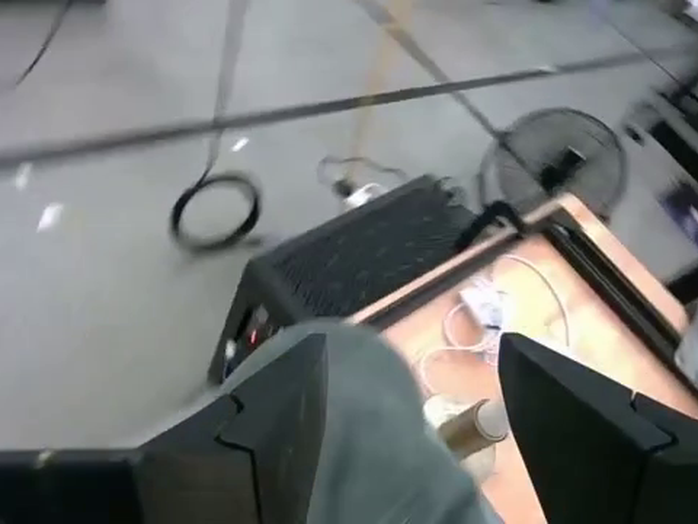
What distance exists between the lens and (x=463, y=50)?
3146 millimetres

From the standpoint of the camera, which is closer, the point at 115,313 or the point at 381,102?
the point at 115,313

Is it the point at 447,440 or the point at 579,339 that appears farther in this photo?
the point at 579,339

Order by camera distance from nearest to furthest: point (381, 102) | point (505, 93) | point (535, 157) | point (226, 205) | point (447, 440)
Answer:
1. point (447, 440)
2. point (226, 205)
3. point (535, 157)
4. point (381, 102)
5. point (505, 93)

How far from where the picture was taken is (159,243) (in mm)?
1472

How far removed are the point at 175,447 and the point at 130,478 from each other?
0.079 ft

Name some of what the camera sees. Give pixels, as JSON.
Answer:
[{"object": "hat", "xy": [380, 424]}]

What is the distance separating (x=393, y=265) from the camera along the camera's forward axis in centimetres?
98.9

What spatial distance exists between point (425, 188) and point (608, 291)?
21.51 inches

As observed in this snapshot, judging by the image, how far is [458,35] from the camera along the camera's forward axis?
3.248 metres

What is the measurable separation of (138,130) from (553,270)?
1532 mm

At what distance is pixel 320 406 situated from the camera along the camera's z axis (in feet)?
0.309

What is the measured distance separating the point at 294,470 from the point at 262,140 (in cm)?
195.2

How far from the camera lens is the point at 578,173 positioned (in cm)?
195.4

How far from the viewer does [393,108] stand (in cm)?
242.5

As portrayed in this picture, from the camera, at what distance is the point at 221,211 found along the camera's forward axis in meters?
1.589

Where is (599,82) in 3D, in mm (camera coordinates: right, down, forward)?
(2080, -1489, 3804)

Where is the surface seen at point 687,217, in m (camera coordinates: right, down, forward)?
(2.134, -0.281, 2.861)
